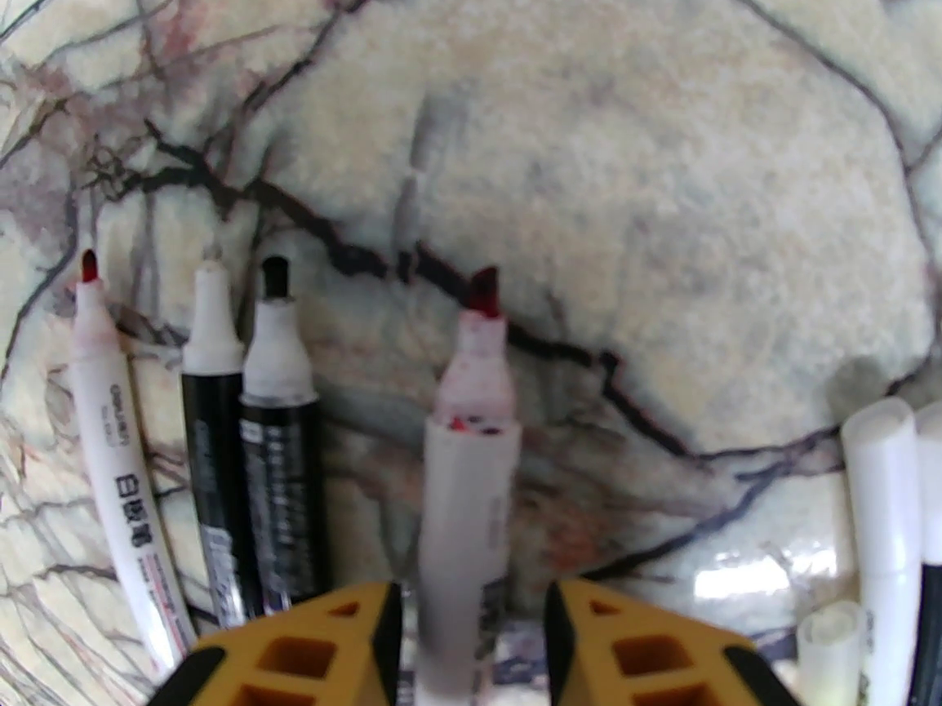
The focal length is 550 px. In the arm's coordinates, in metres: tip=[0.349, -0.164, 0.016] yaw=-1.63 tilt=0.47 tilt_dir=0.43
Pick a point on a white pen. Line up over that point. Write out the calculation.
White pen: pixel (468, 437)
Spot straight below the gripper: (448, 583)
Offset right in the image ≈ 0.005 m
Offset up in the image ≈ 0.030 m
Image right, in the arm's axes = (cos(yaw), sin(yaw)) = (cos(-1.63), sin(-1.63)) = (-0.059, -0.998)
Image up, in the arm's axes = (-sin(yaw), cos(yaw)) = (0.998, -0.059)
Move = offset right × image right + offset up × image up = 0.005 × (-0.059, -0.998) + 0.030 × (0.998, -0.059) = (0.030, -0.007) m
New position = tip + move = (0.349, -0.164) + (0.030, -0.007) = (0.379, -0.171) m
Length of the move = √(0.030² + (-0.007)²) = 0.031 m
Already lined up (within 0.02 m)? 0.031 ≥ 0.02, so no
